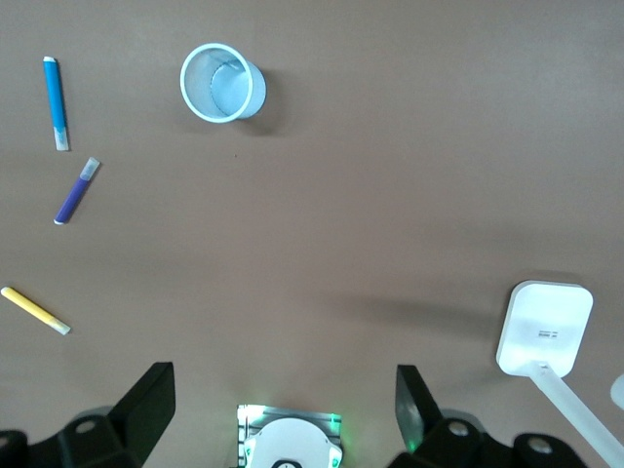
Seen from the camera, pixel (88, 251) lies further off than pixel (132, 49) by about 10.1 centimetres.
Pixel (260, 209) has a depth from the camera of 59.8 centimetres.
Pixel (510, 386) has a depth from the camera of 65.6 centimetres.
From the viewpoint of this photo, pixel (453, 123) is 53.8 centimetres away.
Relative to the camera, pixel (93, 259) sits at a depth of 64.8 centimetres.
The scene depth at pixel (91, 38) is 54.3 centimetres.
The actual distance between pixel (91, 38) and pixel (453, 123) is close to 53.9 centimetres.
